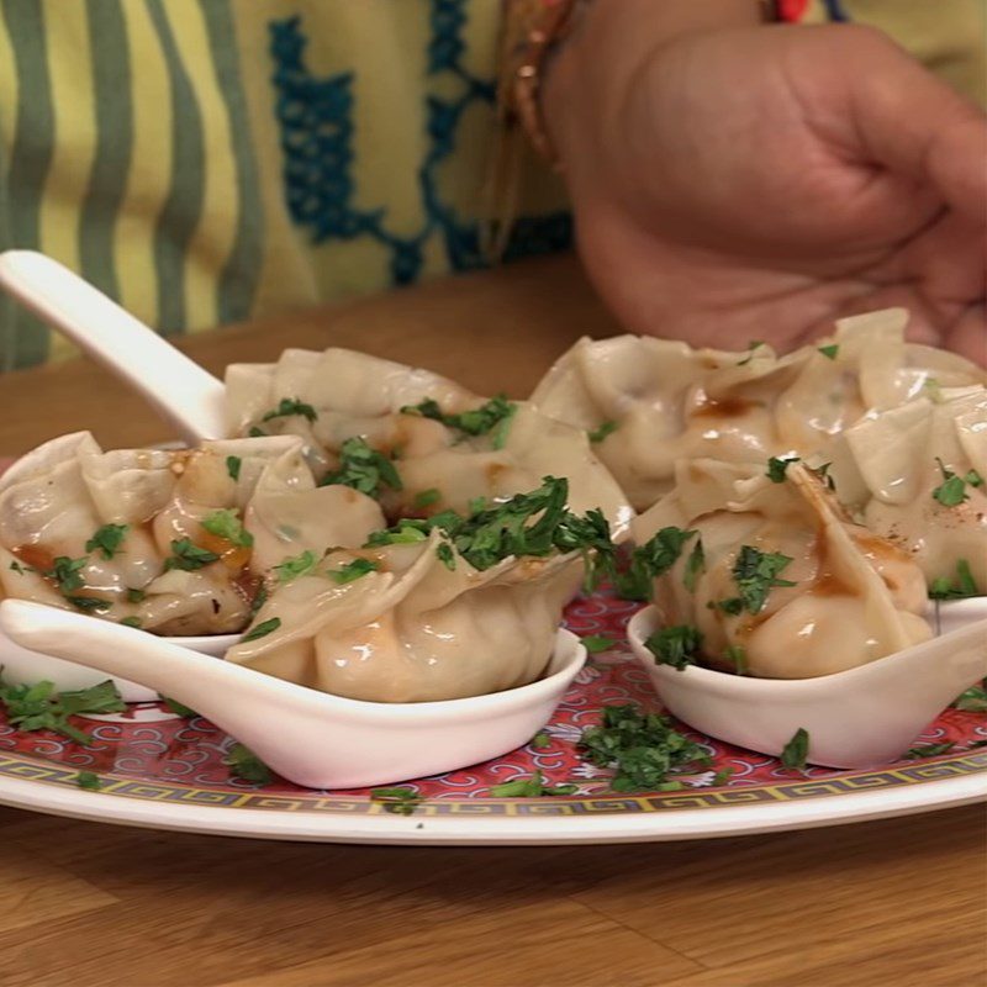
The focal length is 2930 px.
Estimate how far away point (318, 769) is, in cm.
48.0
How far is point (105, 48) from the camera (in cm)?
78.9
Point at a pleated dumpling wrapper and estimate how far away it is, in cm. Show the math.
Location: (415, 434)
Edges: (226, 383), (622, 494)
Apparent size = sqrt((622 - 226)^2 + (494 - 383)^2) = 411 px
Physical size ≈ 8.3 cm
Distance = focal length * physical size / apparent size = 2930 * 8.3 / 411 = 59.2 cm
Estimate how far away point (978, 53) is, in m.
0.87
